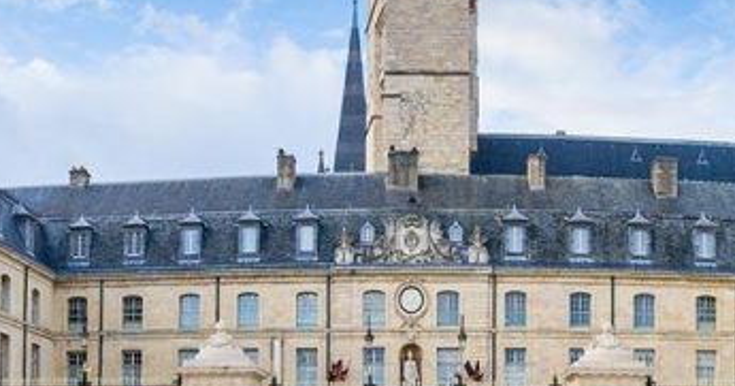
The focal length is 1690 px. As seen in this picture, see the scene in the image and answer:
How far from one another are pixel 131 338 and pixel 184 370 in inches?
1133

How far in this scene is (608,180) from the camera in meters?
65.9

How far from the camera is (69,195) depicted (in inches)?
2656

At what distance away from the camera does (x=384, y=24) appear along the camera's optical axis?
72.0 metres

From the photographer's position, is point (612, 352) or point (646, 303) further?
point (646, 303)

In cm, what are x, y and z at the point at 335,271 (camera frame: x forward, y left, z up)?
(6115, 115, -285)

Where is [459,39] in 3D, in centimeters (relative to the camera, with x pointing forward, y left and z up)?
(7129, -386, 646)

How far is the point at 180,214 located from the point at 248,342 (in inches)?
244

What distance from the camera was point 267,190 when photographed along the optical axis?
214ft

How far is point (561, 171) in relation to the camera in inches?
2881

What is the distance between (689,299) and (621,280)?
2693mm

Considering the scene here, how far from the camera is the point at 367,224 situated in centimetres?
6207

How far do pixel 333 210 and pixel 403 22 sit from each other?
38.5 ft

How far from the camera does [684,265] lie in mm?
62090

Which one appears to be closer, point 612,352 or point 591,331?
point 612,352

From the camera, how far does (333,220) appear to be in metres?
62.6

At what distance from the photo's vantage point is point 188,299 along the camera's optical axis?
205 feet

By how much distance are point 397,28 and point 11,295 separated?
21298mm

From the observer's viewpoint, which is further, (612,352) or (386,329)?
(386,329)

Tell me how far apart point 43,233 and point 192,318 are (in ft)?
22.5

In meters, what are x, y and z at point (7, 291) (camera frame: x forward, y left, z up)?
(58.32, 12.36, -3.37)
